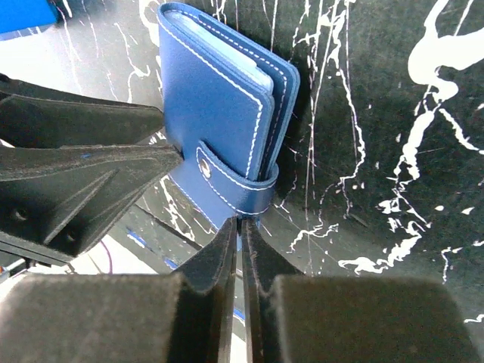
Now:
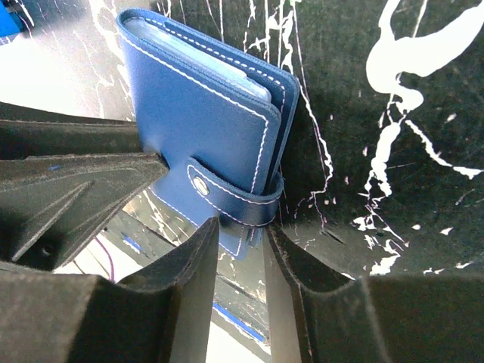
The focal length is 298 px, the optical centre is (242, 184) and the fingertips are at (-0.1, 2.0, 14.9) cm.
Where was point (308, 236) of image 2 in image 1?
[331, 221]
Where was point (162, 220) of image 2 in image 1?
[177, 211]
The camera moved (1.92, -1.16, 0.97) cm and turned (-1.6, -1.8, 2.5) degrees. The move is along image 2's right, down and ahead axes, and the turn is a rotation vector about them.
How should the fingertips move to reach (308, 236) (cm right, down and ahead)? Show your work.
In image 1: (331, 221)
Lens distortion: small
With the camera's turn undone = (331, 221) rotated by (1.6, 1.8, -2.5) degrees = (342, 209)
Disparity in x = 342 - 308 = 34 px
Pixels from centre = 342 - 242 = 100 px
Depth = (focal length × move right - pixels from centre × move ahead) / disparity = (298 × 1.92 - 100 × 0.97) / 34 = (572.16 - 97) / 34 = 475.16 / 34 = 14.0 cm
Right of the camera = (x - centre x) × depth / focal length = (308 - 242) × 14.0 / 298 = 3.1 cm
Down from the camera = (y - centre y) × depth / focal length = (236 - 184) × 14.0 / 298 = 2.4 cm
From the fingertips = (right, down, depth) - fingertips = (3.1, 2.4, 14.0) - (-0.1, 2.0, 14.9) = (3.2, 0.4, -0.9) cm
Between the fingers? maybe
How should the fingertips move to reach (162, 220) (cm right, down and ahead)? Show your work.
In image 1: (177, 211)
Lens distortion: small
With the camera's turn undone = (177, 211) rotated by (1.6, 1.8, -2.5) degrees = (188, 205)
Disparity in x = 188 - 162 = 26 px
Pixels from centre = 188 - 242 = -54 px
Depth = (focal length × move right - pixels from centre × move ahead) / disparity = (298 × 1.92 - (-54) × 0.97) / 26 = (572.16 - (-52.38)) / 26 = 624.54 / 26 = 24.0 cm
Right of the camera = (x - centre x) × depth / focal length = (162 - 242) × 24.0 / 298 = -6.4 cm
Down from the camera = (y - centre y) × depth / focal length = (220 - 184) × 24.0 / 298 = 2.9 cm
From the fingertips = (right, down, depth) - fingertips = (-6.4, 2.9, 24.0) - (-0.1, 2.0, 14.9) = (-6.3, 0.9, 9.1) cm
Between the fingers? no
